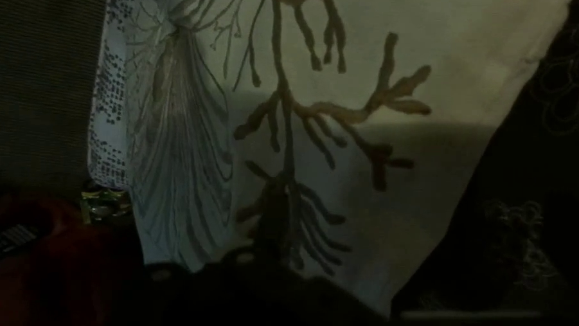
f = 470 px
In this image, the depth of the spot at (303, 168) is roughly 7.1 inches.
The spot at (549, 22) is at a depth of 5.5 inches.
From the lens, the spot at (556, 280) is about 9.1 inches away.
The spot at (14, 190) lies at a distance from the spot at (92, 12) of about 13.1 inches.
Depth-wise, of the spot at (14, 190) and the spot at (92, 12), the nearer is the spot at (92, 12).
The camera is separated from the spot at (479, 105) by 5.8 inches.
